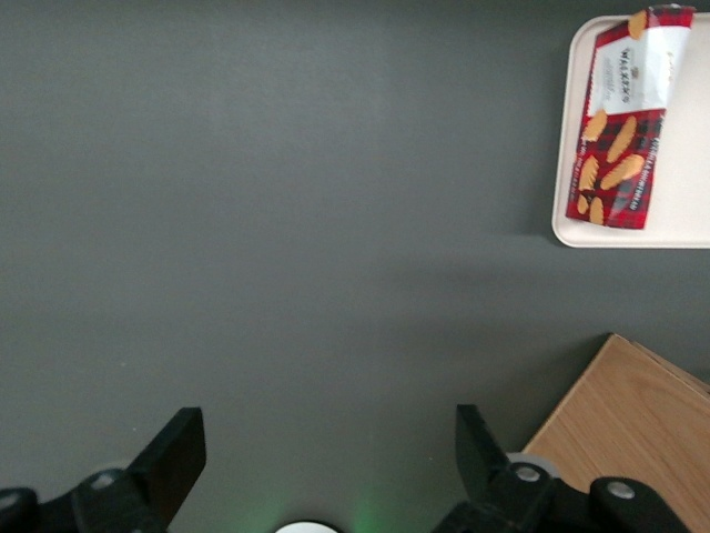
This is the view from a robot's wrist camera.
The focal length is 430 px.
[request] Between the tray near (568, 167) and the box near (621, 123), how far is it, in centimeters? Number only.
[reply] 8.5
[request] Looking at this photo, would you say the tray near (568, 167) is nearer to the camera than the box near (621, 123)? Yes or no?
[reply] No
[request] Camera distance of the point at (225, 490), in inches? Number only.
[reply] 27.6
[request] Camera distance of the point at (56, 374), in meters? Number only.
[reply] 0.663
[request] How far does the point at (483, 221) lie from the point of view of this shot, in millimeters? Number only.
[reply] 559
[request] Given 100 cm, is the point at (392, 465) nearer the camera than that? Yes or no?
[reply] Yes
